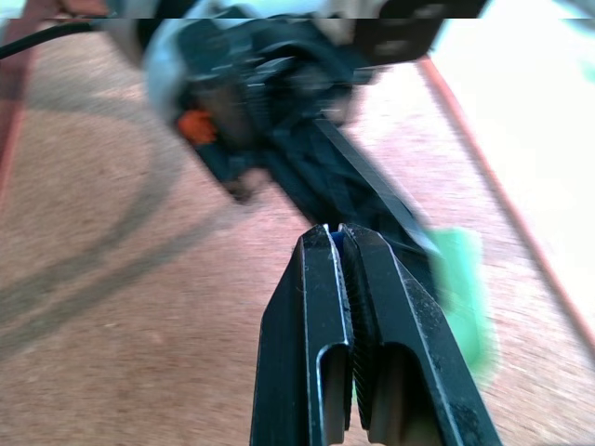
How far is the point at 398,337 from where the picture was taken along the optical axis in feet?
0.199

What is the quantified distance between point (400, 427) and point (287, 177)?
73 millimetres

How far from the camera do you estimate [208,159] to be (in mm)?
128

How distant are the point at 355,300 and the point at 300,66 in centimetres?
7.3

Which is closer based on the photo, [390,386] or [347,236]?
[390,386]

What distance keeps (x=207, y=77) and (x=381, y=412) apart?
0.099 metres

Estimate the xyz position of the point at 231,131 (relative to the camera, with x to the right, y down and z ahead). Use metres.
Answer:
(-0.020, -0.030, 0.120)

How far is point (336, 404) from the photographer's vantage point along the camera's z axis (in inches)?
2.54

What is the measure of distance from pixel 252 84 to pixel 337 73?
26mm

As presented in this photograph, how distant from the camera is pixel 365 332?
65 mm

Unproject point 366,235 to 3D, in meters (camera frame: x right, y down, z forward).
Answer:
(0.018, 0.003, 0.089)

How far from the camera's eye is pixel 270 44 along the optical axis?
106 mm

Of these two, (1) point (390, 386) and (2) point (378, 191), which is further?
(2) point (378, 191)

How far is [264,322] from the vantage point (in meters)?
0.072

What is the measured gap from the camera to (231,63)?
10.8cm

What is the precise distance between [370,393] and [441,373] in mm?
15

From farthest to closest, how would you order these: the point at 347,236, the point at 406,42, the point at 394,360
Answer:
1. the point at 406,42
2. the point at 347,236
3. the point at 394,360

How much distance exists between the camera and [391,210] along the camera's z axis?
10.5 cm

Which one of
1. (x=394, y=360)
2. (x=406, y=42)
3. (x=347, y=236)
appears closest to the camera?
(x=394, y=360)

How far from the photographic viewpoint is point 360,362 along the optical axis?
0.215 ft

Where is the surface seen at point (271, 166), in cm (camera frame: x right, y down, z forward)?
(-0.7, -1.8, 12.1)

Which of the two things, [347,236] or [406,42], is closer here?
[347,236]
